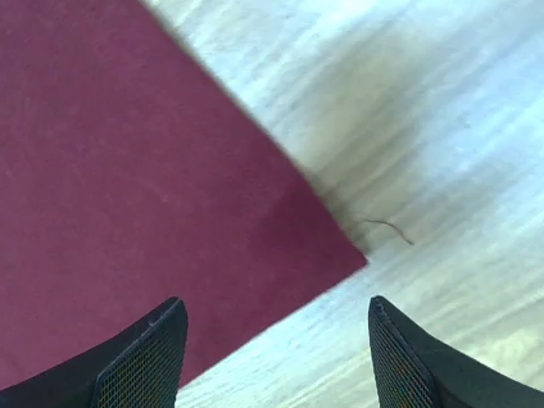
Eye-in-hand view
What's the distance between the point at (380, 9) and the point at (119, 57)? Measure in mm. ~86 mm
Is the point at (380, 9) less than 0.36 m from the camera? Yes
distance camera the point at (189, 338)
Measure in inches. ~8.0 in
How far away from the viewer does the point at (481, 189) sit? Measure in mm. ~166 mm
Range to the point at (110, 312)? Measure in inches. ~8.1 in
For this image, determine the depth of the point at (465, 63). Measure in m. ~0.156 m
